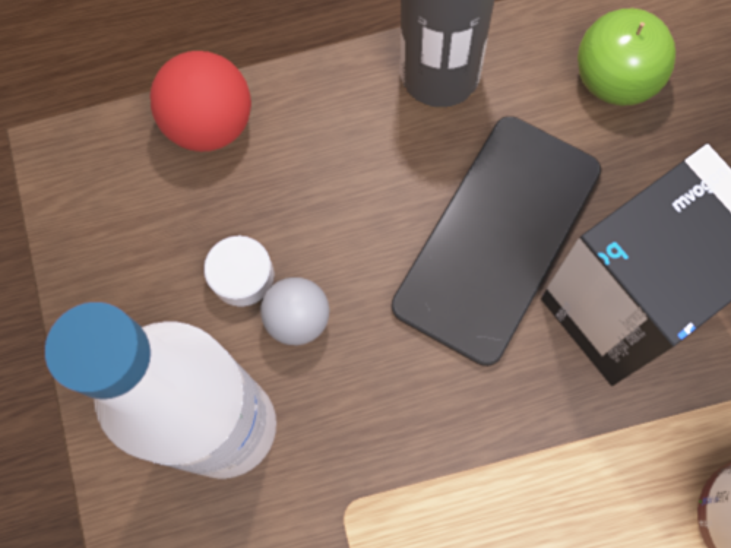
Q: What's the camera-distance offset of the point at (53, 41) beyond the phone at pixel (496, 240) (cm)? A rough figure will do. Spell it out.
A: Ninety-six centimetres
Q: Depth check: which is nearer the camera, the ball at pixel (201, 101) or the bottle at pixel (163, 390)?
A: The bottle
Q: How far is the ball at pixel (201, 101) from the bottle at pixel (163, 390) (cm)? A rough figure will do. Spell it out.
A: Twenty-three centimetres
